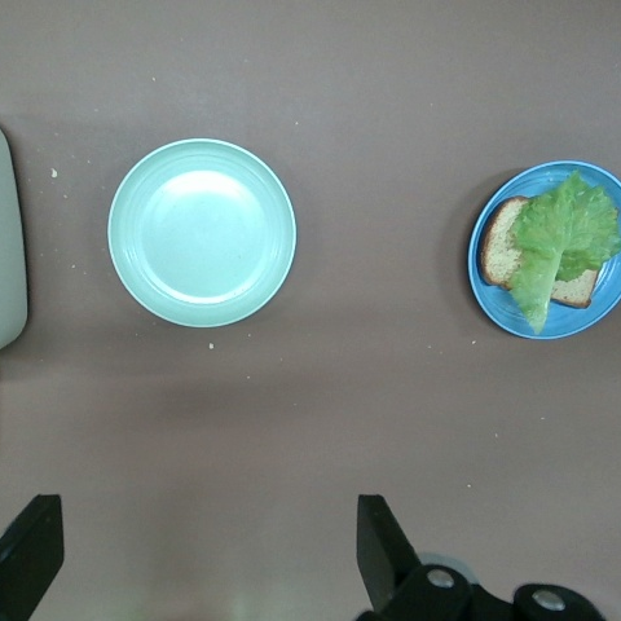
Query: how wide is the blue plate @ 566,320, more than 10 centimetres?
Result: yes
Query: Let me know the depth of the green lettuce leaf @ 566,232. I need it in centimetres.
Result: Roughly 52.7 centimetres.
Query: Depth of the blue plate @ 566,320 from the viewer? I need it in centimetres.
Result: Its depth is about 58.3 centimetres.
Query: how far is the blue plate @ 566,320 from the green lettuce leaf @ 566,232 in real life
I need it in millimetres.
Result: 115 millimetres
